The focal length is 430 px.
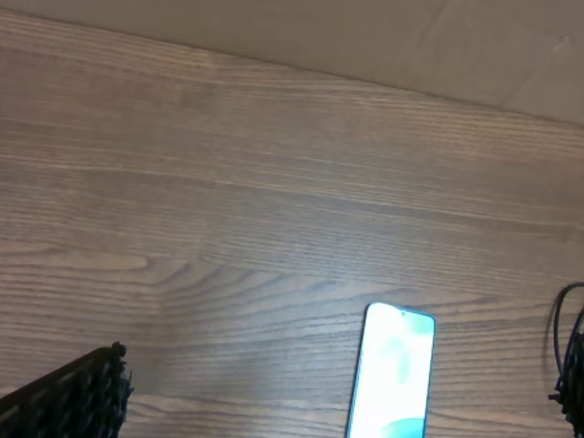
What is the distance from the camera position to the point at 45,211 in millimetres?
432

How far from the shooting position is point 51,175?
1.457ft

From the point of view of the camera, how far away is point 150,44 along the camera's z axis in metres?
0.508

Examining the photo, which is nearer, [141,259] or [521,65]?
[141,259]

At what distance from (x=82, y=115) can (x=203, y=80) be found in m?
0.132

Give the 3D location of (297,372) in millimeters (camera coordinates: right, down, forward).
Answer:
(6, 148, 411)

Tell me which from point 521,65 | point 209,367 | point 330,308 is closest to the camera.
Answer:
point 209,367

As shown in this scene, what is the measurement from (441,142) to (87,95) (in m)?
0.407

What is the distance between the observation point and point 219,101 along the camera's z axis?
1.625 ft

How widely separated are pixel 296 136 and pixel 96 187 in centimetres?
21.5

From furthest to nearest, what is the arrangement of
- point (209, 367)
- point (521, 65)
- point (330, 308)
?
1. point (521, 65)
2. point (330, 308)
3. point (209, 367)

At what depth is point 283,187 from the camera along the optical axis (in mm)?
472

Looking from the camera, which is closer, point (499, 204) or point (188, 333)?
point (188, 333)

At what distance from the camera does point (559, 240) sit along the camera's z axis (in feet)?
1.631

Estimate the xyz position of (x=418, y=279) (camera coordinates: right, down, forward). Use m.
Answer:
(0.139, 0.066, 0.457)

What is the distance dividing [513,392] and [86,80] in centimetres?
56.7

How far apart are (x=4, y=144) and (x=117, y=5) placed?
0.182 m

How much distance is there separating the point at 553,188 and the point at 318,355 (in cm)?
36.9

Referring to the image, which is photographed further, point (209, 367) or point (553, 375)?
point (553, 375)

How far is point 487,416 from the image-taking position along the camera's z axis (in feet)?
1.375

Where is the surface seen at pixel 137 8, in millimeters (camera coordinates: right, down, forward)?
(-162, -222, 468)

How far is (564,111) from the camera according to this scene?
1.760ft

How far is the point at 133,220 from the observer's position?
0.440m
